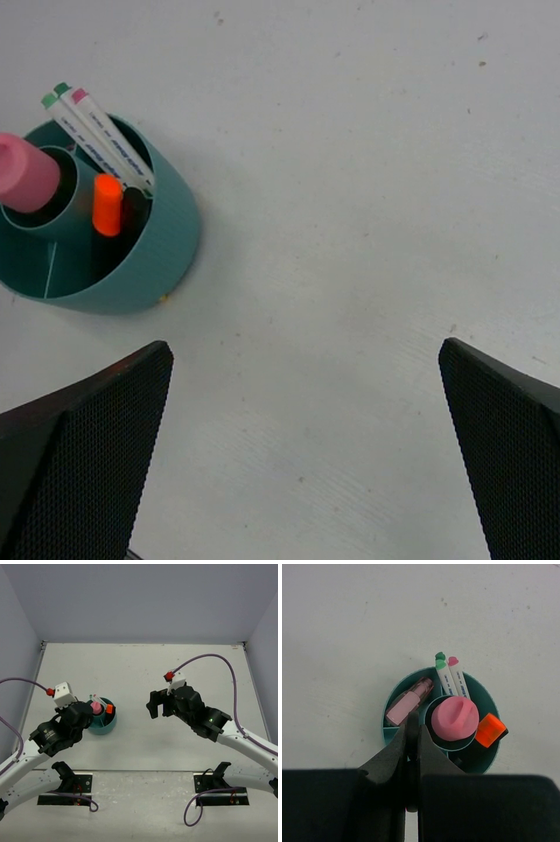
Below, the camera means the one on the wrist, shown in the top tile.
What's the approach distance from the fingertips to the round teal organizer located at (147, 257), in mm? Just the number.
141
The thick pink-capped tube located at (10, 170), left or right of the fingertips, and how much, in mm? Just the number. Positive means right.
-178
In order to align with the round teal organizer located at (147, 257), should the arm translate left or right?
left
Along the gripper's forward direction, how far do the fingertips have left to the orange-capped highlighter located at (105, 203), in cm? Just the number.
14.8
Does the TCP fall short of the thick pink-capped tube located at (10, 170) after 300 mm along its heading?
No
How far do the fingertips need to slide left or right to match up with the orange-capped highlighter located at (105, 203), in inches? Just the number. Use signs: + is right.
-5.1
